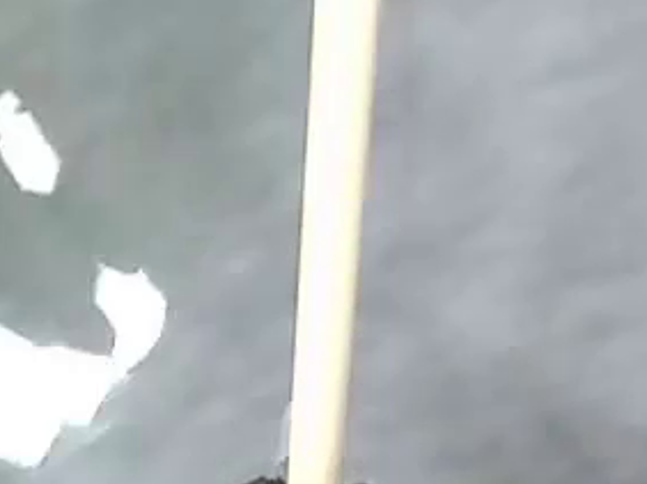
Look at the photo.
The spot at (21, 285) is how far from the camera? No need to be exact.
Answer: about 0.17 metres
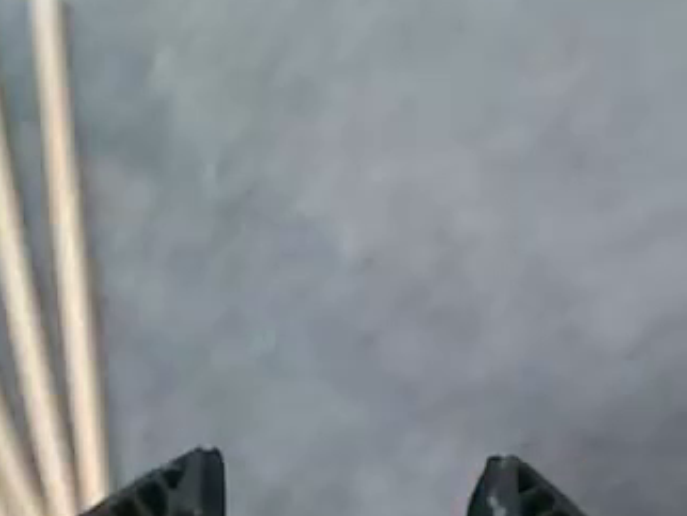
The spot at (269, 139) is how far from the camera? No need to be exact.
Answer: about 0.27 metres
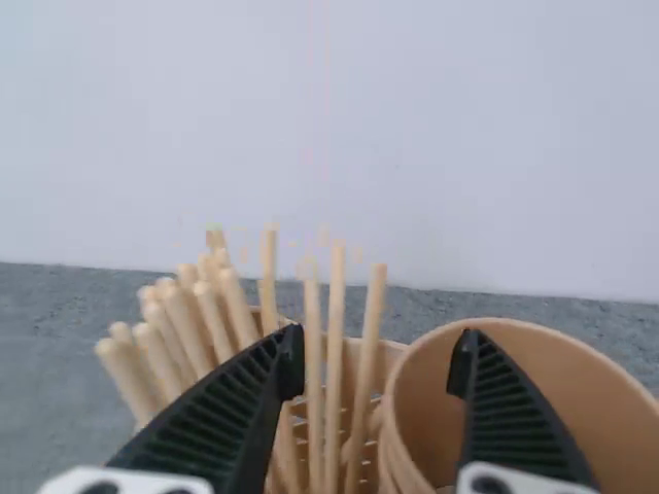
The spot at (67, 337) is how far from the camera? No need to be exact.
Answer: about 0.35 metres
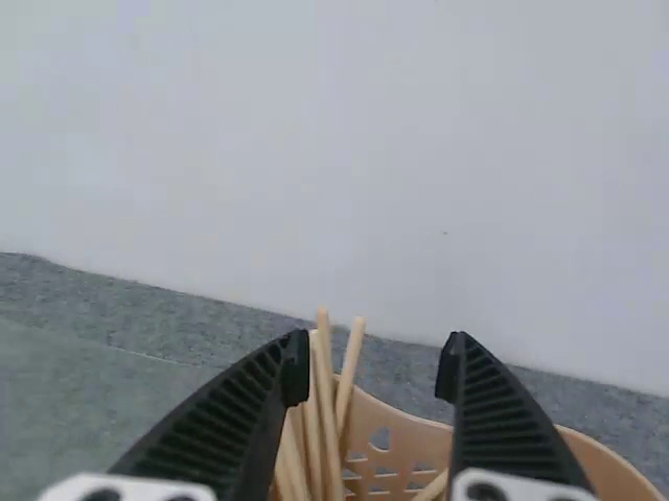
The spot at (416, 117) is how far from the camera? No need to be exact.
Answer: about 0.37 metres
